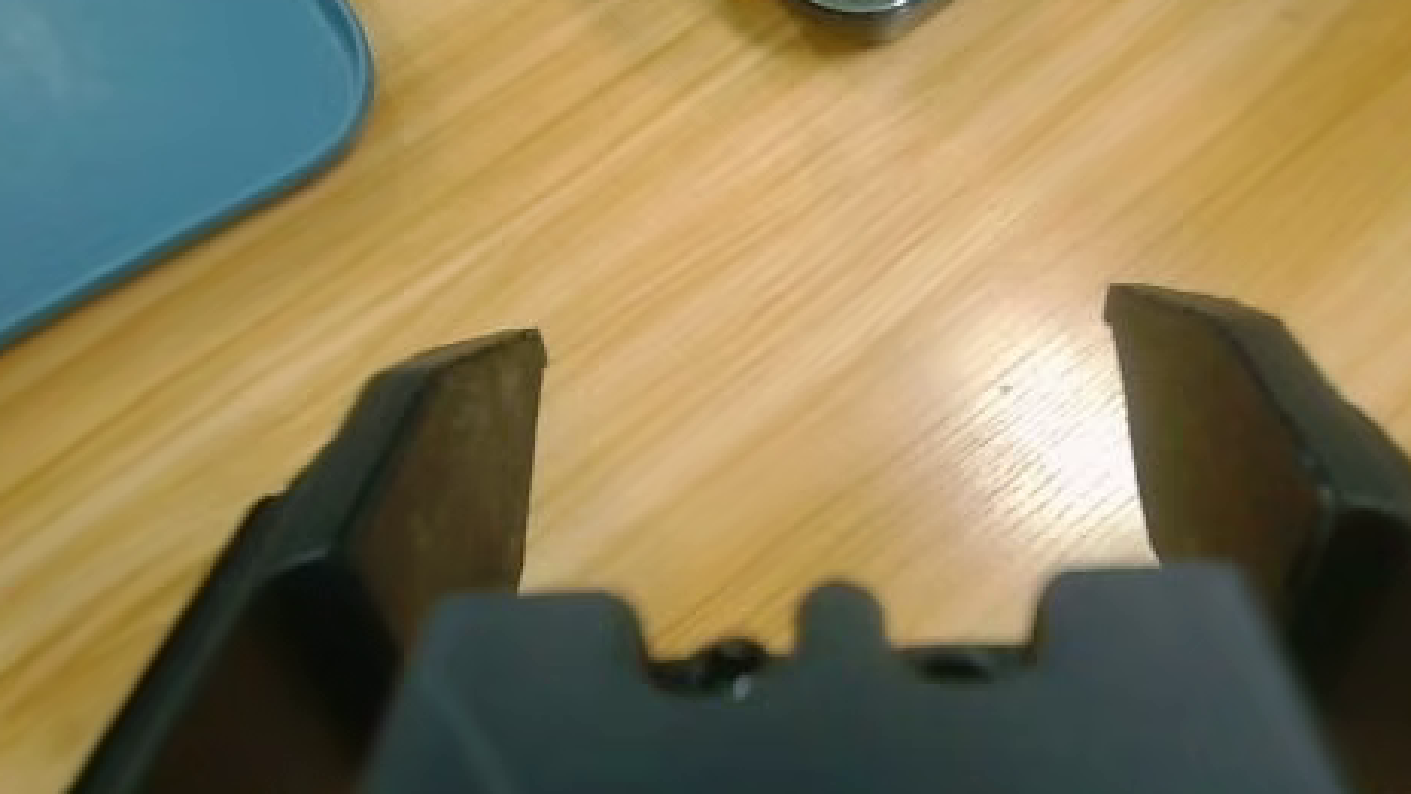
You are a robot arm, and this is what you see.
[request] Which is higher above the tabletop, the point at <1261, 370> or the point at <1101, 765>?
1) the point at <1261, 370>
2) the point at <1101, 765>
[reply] 2
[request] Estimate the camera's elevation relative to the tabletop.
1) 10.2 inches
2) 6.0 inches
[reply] 1
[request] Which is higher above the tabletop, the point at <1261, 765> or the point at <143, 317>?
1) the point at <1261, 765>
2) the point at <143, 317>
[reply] 1
